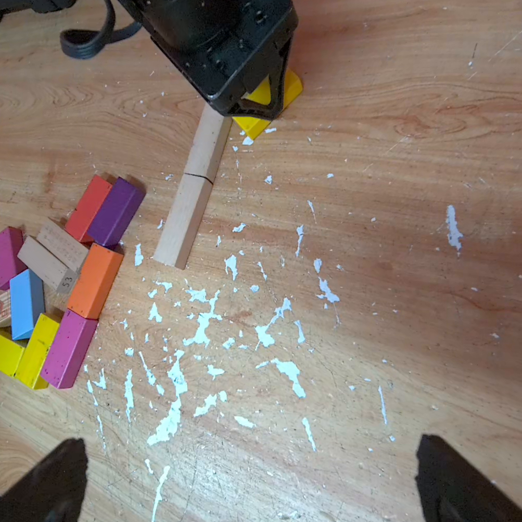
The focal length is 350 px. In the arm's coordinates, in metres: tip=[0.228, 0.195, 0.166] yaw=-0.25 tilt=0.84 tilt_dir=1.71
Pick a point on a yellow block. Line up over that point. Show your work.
Yellow block: pixel (42, 337)
Going straight down, the gripper lands at: (345, 409)
Error right in the picture ≈ -0.269 m
Error up in the picture ≈ 0.048 m
Picture right, in the arm's axes = (cos(yaw), sin(yaw)) = (cos(-0.25), sin(-0.25)) = (0.969, -0.247)
Picture up, in the arm's axes = (-sin(yaw), cos(yaw)) = (0.247, 0.969)
Move = error right × picture right + error up × picture up = -0.269 × (0.969, -0.247) + 0.048 × (0.247, 0.969) = (-0.249, 0.113) m
Target = tip + move = (0.228, 0.195) + (-0.249, 0.113) = (-0.021, 0.308) m
Distance to move = √((-0.249)² + 0.113²) = 0.273 m
Already lined up (within 0.02 m)? 0.273 ≥ 0.02, so no
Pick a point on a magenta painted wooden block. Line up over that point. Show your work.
Magenta painted wooden block: pixel (77, 328)
Going straight down, the gripper lands at: (345, 409)
Error right in the picture ≈ -0.228 m
Error up in the picture ≈ 0.054 m
Picture right, in the arm's axes = (cos(yaw), sin(yaw)) = (cos(-0.25), sin(-0.25)) = (0.969, -0.247)
Picture up, in the arm's axes = (-sin(yaw), cos(yaw)) = (0.247, 0.969)
Move = error right × picture right + error up × picture up = -0.228 × (0.969, -0.247) + 0.054 × (0.247, 0.969) = (-0.208, 0.109) m
Target = tip + move = (0.228, 0.195) + (-0.208, 0.109) = (0.020, 0.304) m
Distance to move = √((-0.208)² + 0.109²) = 0.235 m
Already lined up (within 0.02 m)? 0.235 ≥ 0.02, so no
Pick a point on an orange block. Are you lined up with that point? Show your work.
Orange block: pixel (102, 266)
Going straight down, the gripper lands at: (345, 409)
Error right in the picture ≈ -0.208 m
Error up in the picture ≈ 0.106 m
Picture right, in the arm's axes = (cos(yaw), sin(yaw)) = (cos(-0.25), sin(-0.25)) = (0.969, -0.247)
Picture up, in the arm's axes = (-sin(yaw), cos(yaw)) = (0.247, 0.969)
Move = error right × picture right + error up × picture up = -0.208 × (0.969, -0.247) + 0.106 × (0.247, 0.969) = (-0.175, 0.154) m
Target = tip + move = (0.228, 0.195) + (-0.175, 0.154) = (0.053, 0.349) m
Distance to move = √((-0.175)² + 0.154²) = 0.233 m
Lined up (within 0.02 m)? 0.233 ≥ 0.02, so no
